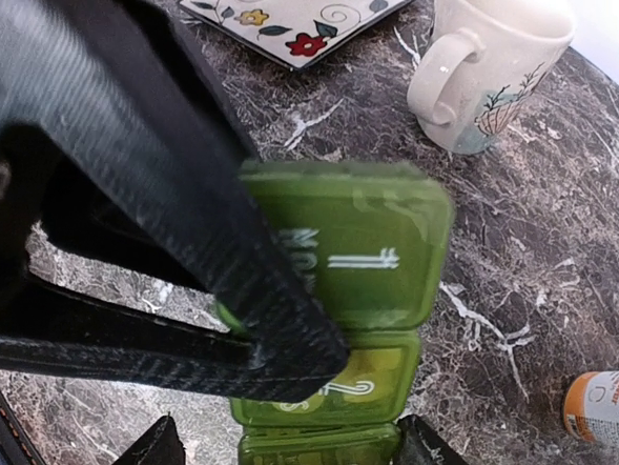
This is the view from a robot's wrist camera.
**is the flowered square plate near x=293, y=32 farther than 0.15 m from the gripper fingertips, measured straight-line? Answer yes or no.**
yes

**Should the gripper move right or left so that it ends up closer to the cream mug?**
right

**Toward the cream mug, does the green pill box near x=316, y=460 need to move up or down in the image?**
up

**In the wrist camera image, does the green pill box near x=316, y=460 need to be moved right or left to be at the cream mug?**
right

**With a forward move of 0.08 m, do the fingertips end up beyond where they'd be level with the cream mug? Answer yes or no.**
no

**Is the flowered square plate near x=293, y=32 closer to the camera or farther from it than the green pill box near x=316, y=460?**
farther

